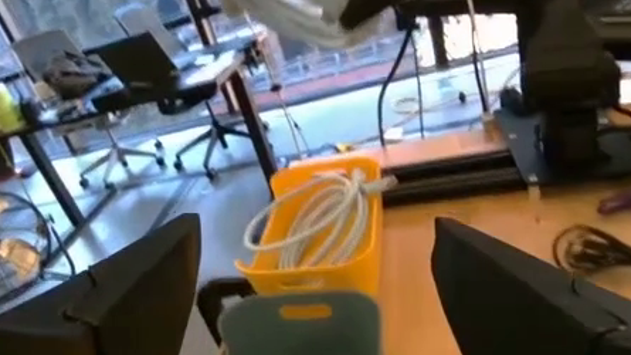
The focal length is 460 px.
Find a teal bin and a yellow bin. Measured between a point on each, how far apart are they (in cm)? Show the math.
Teal bin: at (299, 334), depth ≈ 41.6 cm
Yellow bin: at (353, 276), depth ≈ 42.9 cm
Gap in the image plane ≈ 7.1 cm
Depth gap = 42.9 − 41.6 = 1.3 cm
Distance = √(gap in the image plane² + depth gap²) = √(7.1² + 1.3²) = 7.2 cm
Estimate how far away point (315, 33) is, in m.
0.28
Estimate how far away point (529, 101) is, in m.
0.51
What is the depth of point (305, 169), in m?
0.62
